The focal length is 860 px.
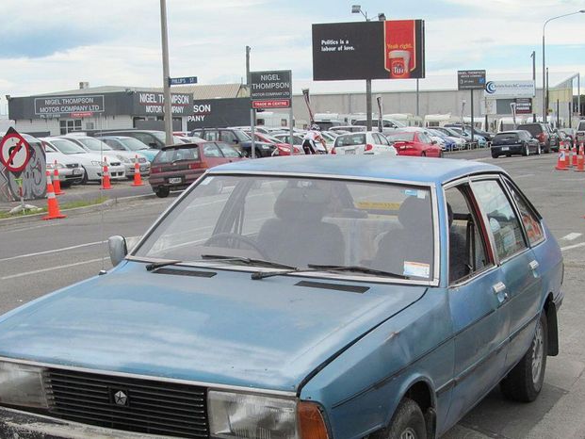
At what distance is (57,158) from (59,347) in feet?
84.0

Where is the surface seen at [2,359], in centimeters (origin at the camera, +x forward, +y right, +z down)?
(358, -121, 58)

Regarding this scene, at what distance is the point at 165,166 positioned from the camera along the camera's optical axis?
24.0 metres

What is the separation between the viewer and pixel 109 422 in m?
3.37

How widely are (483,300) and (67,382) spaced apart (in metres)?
2.26

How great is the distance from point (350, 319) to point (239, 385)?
2.26 feet

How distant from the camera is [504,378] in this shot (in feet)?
18.6

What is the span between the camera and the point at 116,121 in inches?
2409

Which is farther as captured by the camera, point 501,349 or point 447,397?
point 501,349

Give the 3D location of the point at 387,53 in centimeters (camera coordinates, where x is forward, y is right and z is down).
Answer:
(5596, 614, -1074)

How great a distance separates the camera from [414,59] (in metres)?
56.2

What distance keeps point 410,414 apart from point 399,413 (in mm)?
91

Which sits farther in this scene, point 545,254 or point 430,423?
point 545,254

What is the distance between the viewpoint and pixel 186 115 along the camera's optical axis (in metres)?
65.2

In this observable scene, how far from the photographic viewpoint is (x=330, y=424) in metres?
3.13

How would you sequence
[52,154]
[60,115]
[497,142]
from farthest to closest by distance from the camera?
1. [60,115]
2. [497,142]
3. [52,154]

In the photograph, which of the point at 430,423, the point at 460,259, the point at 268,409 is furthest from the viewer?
the point at 460,259

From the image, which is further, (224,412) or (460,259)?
(460,259)

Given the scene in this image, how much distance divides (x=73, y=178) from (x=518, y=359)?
946 inches

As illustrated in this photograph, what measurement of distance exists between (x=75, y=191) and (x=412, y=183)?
23.2 metres

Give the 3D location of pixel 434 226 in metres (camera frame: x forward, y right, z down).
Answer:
(4.47, 0.73, 0.04)

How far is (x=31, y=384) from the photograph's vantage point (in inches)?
138

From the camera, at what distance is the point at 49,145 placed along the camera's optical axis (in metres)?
29.2
